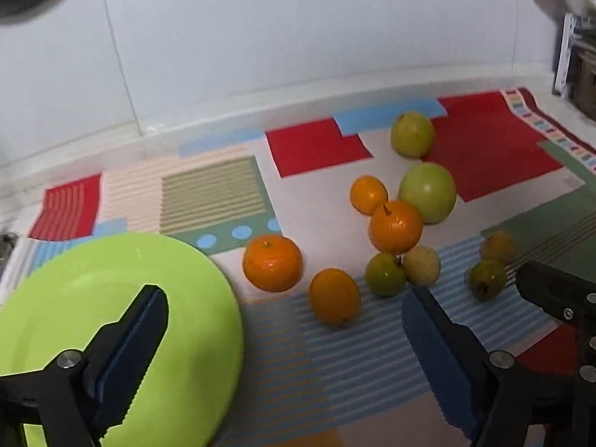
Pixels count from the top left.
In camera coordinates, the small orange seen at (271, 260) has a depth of 9 inches.
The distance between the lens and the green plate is 10 inches.
